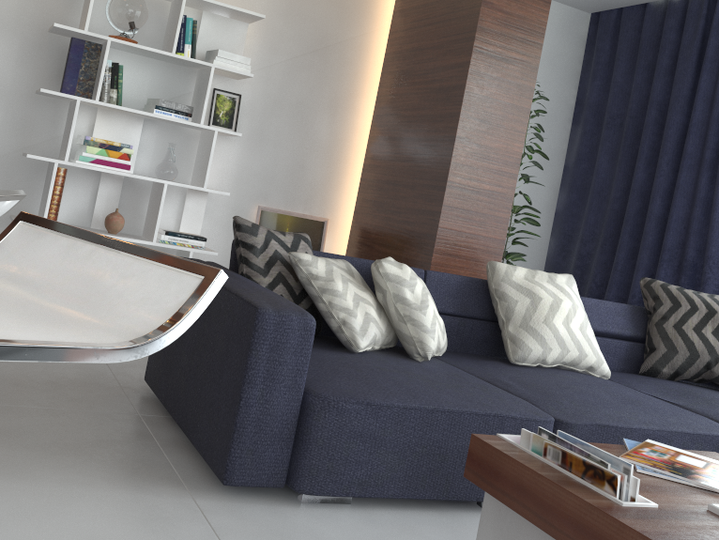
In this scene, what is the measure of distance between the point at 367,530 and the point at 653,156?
4.00 metres

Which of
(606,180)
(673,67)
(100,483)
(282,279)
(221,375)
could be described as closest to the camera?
(100,483)

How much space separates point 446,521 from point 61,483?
3.37 feet

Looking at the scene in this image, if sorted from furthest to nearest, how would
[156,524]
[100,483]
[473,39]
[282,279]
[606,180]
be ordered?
[606,180]
[473,39]
[282,279]
[100,483]
[156,524]

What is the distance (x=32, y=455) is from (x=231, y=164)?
3153mm

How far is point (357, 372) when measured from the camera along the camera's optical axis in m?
2.50

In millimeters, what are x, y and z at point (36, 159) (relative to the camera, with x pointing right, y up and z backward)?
(-1844, 628, -4627)

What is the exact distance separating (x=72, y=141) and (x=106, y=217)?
1.62ft

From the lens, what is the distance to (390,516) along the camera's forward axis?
2325 millimetres

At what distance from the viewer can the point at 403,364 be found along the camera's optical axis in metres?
2.78

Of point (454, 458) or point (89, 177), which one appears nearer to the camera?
point (454, 458)

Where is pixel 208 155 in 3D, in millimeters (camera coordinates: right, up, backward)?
(-881, 668, -4780)

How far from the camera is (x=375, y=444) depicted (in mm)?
2305

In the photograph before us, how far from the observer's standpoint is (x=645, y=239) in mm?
5316

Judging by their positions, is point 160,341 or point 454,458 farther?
point 454,458

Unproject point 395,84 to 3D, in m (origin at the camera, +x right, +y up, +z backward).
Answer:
(0.23, 1.17, -5.17)

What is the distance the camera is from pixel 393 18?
5.32 meters

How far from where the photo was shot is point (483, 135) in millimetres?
4557

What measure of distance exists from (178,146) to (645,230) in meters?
2.97

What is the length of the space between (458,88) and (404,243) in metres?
0.94

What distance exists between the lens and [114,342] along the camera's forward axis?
2.51 ft

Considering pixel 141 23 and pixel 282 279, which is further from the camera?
pixel 141 23

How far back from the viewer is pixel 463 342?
3470 mm
